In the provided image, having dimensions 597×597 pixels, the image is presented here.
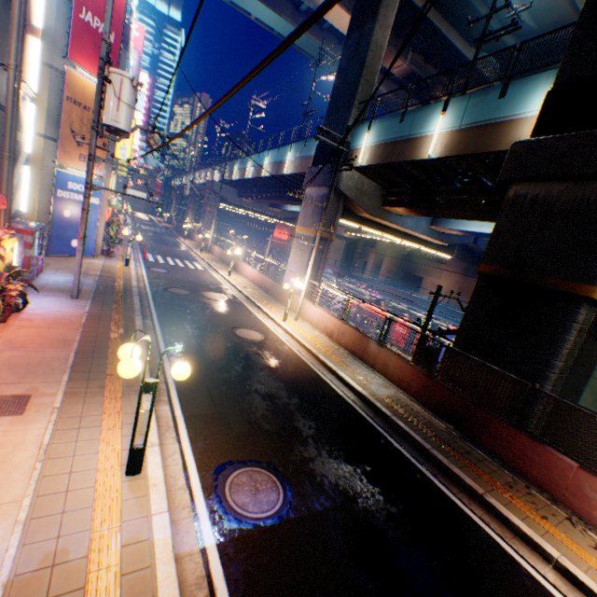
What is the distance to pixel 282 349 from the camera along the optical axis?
12.2 meters

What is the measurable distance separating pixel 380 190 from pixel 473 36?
54.0 ft

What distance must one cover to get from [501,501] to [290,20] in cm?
3751

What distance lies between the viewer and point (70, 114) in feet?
47.6

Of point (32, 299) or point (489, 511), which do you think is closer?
point (489, 511)

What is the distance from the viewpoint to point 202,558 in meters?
4.07

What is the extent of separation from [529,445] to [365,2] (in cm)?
2443

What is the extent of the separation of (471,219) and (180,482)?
18534mm

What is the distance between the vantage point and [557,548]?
5.61m

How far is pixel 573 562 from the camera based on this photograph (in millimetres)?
5375

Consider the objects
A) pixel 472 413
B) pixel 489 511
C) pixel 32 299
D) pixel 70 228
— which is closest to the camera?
pixel 489 511

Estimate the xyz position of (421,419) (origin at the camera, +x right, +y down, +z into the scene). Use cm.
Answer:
(374, 369, 911)

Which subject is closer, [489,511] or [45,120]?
[489,511]

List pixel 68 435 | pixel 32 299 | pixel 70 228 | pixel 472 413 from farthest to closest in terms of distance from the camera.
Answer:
pixel 70 228 → pixel 32 299 → pixel 472 413 → pixel 68 435

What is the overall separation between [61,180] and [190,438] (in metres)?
15.8

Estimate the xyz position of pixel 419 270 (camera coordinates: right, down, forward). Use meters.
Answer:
(25.18, -5.93, 62.22)

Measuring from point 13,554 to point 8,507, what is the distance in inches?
27.4

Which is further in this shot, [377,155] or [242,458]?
[377,155]

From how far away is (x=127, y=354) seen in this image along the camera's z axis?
14.1 ft

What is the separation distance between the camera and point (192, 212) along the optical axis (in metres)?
57.8

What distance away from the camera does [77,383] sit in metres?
6.55

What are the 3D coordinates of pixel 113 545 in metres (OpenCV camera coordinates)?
(-2.33, 3.11, 3.76)

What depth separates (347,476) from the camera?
6.29 metres
